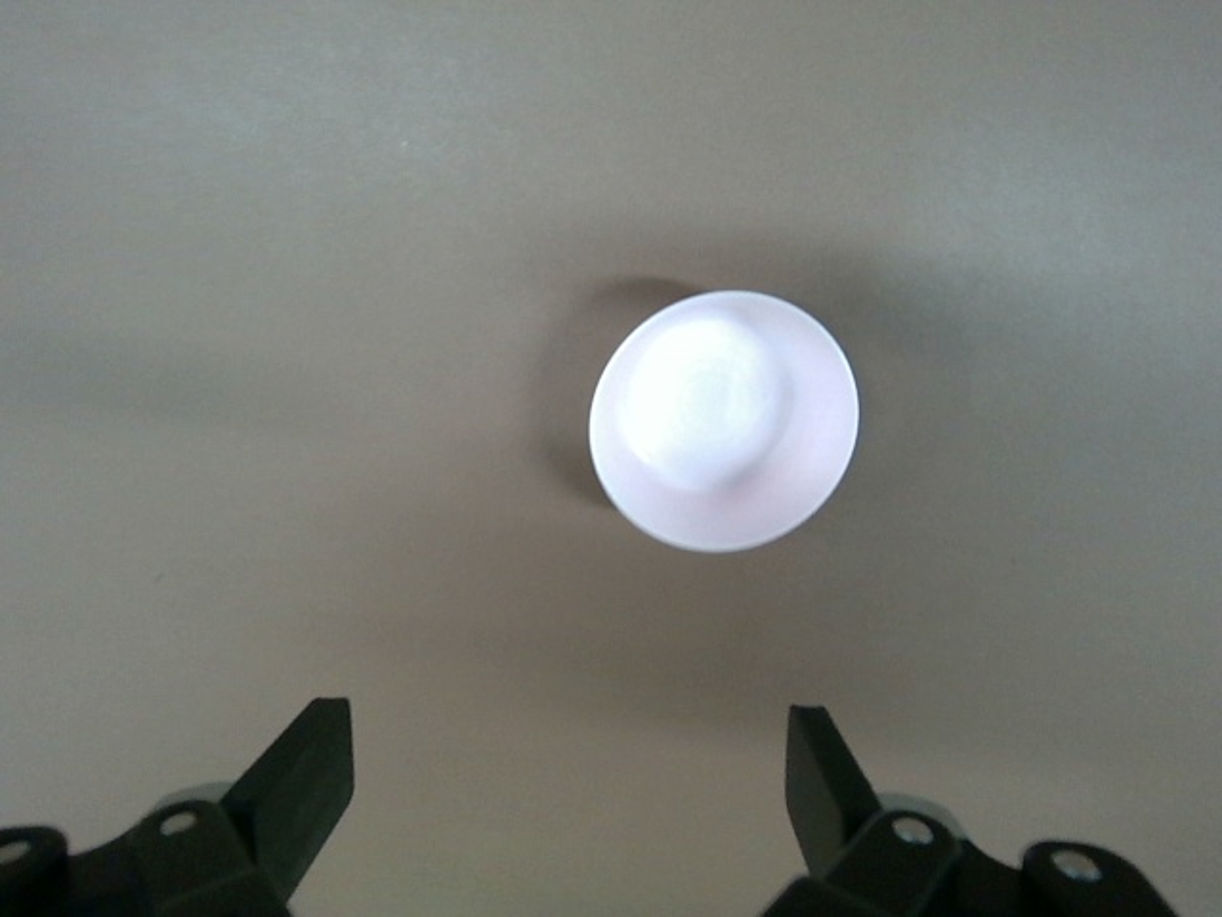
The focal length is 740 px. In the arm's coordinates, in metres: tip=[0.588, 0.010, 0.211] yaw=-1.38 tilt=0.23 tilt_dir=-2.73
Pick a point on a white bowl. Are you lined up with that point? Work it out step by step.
White bowl: at (722, 411)
Going straight down, the gripper lands at: (572, 456)
Error right in the image ≈ 0.074 m
Error up in the image ≈ 0.022 m
Image right, in the arm's axes = (cos(yaw), sin(yaw)) = (cos(-1.38), sin(-1.38)) = (0.190, -0.982)
Image up, in the arm's axes = (-sin(yaw), cos(yaw)) = (0.982, 0.190)
Move = error right × image right + error up × image up = 0.074 × (0.190, -0.982) + 0.022 × (0.982, 0.190) = (0.036, -0.068) m
Goal = tip + move = (0.588, 0.010) + (0.036, -0.068) = (0.624, -0.058) m
Distance to move = √(0.036² + (-0.068)²) = 0.077 m
Lined up (within 0.02 m)? 0.077 ≥ 0.02, so no
